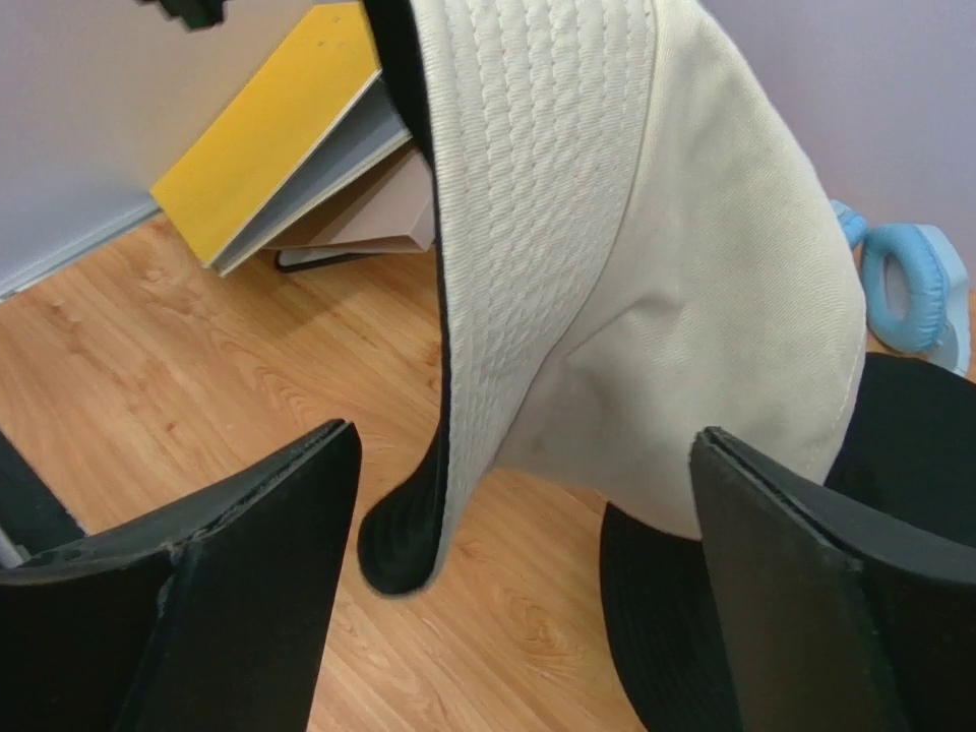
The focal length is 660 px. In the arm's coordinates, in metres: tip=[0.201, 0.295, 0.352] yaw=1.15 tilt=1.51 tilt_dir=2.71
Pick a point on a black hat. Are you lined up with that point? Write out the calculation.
Black hat: at (957, 459)
Spot straight below the gripper: (499, 699)
Gap right in the picture ≈ 0.182 m
Gap up in the picture ≈ 0.051 m
Picture right, in the arm's axes = (cos(yaw), sin(yaw)) = (cos(1.15), sin(1.15)) = (0.408, 0.913)
Picture up, in the arm's axes = (-sin(yaw), cos(yaw)) = (-0.913, 0.408)
Move = gap right * picture right + gap up * picture up = 0.182 * (0.408, 0.913) + 0.051 * (-0.913, 0.408) = (0.028, 0.187) m
New position = tip + move = (0.201, 0.295) + (0.028, 0.187) = (0.229, 0.482) m
Distance to move = sqrt(0.028^2 + 0.187^2) = 0.189 m
Lined up (within 0.02 m)? 0.189 >= 0.02, so no
